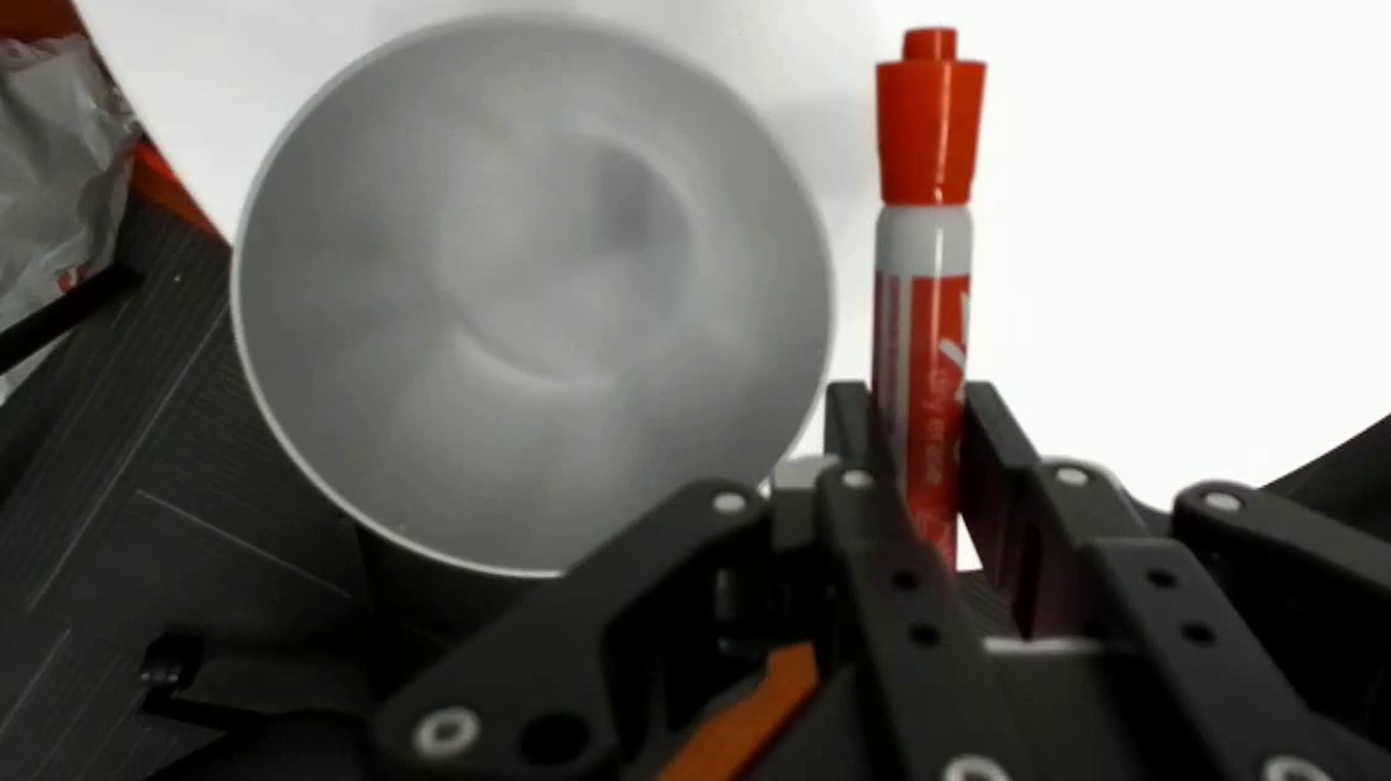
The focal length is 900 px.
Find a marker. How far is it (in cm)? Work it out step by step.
Pixel: (926, 137)
Edge pixels: (875, 294), (968, 299)
Size in pixels = √((968 − 875)² + (299 − 294)²) = 93 px
Actual size ≈ 1.5 cm
Depth = focal length × actual size / size in pixels = 900 × 1.5 / 93 = 14.5 cm
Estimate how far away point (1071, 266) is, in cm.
34.4
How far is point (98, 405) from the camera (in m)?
1.087
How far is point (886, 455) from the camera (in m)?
0.138
